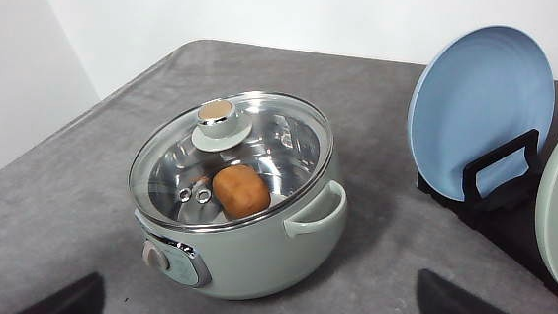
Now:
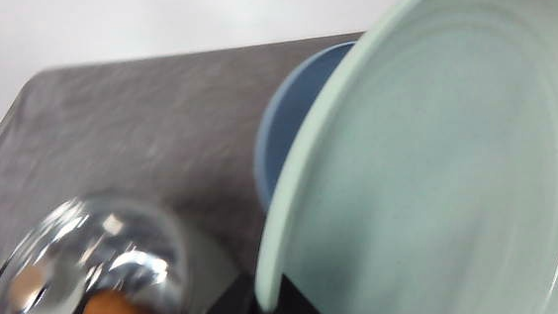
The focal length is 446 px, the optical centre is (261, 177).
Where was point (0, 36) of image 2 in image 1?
[185, 0]
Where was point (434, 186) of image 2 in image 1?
out of view
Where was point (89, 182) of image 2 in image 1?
hidden
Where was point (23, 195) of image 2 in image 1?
[161, 113]
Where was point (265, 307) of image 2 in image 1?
on the gripper
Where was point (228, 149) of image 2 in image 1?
[352, 122]
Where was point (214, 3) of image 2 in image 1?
[378, 15]
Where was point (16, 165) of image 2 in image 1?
[160, 94]
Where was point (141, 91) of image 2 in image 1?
[285, 70]
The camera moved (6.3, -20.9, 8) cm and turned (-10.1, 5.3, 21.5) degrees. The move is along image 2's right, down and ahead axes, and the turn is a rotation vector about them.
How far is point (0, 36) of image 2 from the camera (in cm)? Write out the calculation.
Match in image 1: (185, 0)
Lens distortion: small
Corrected for the turn = (185, 0) rotated by (10.1, -5.3, -21.5) degrees = (51, -49)
Shift in y = -49 - 36 = -85 px
Pixels from centre = -49 - 177 = -226 px
Depth = (focal length * move down - pixels from centre * move ahead) / shift = (446 * (-20.9) - (-226) * 8) / (-85) = (-9321.4 - (-1808)) / (-85) = -7513.4 / (-85) = 88.4 cm
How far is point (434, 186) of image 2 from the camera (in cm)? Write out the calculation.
Match in image 1: out of view, so can't triangulate
Depth by eye: about 16.8 cm
